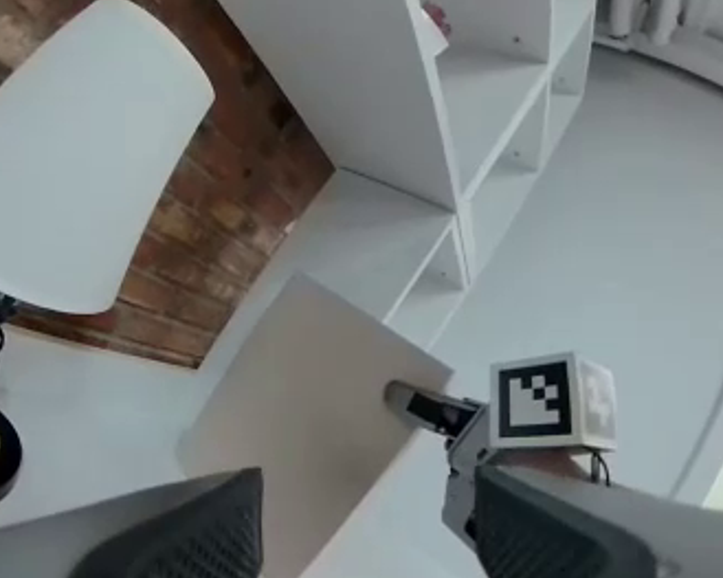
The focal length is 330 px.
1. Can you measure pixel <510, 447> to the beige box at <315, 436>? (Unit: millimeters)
about 216 mm
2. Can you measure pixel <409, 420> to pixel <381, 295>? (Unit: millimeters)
about 190 mm
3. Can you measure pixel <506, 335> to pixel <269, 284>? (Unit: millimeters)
about 732 mm
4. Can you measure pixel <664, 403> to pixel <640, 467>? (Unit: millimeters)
about 191 mm
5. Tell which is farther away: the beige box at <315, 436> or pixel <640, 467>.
pixel <640, 467>
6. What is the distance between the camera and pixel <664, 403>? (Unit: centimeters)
about 70.2 cm
